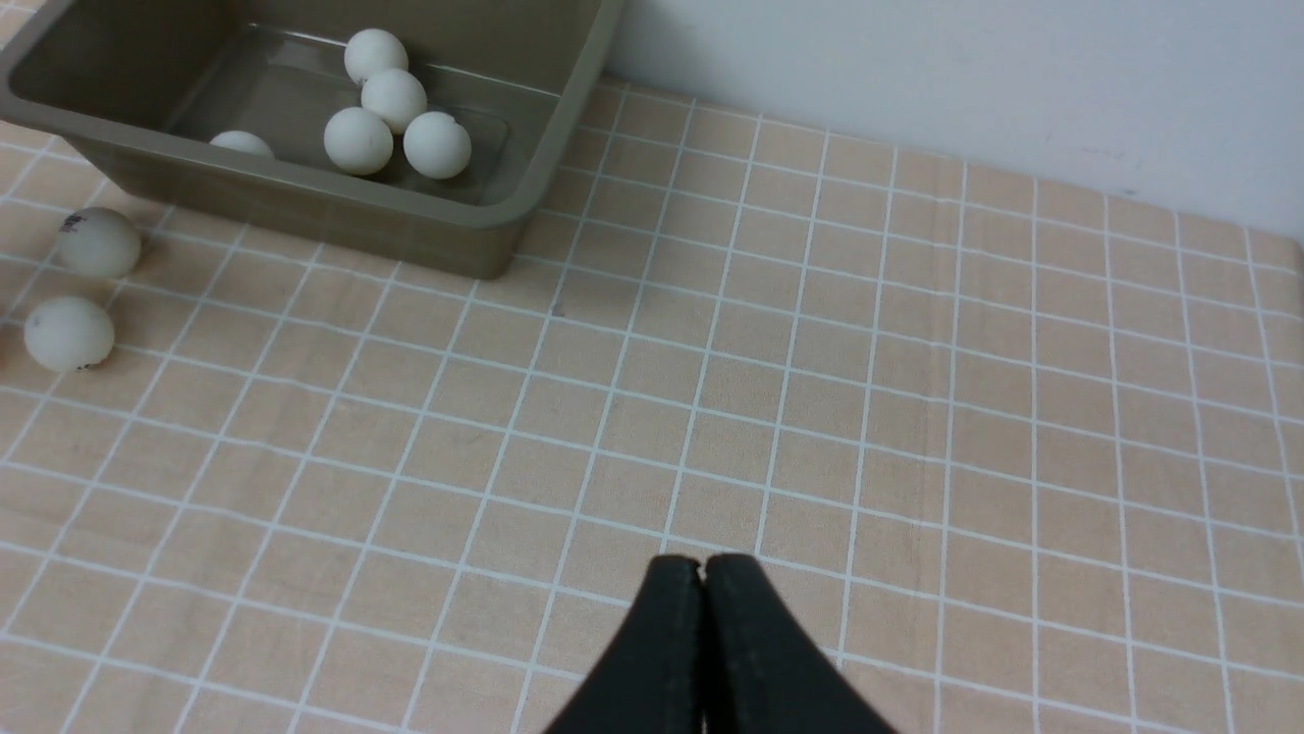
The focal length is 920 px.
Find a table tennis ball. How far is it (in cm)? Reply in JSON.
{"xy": [69, 327], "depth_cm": 47.0}
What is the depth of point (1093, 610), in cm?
47.3
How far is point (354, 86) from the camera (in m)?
0.62
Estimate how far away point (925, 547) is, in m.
0.48
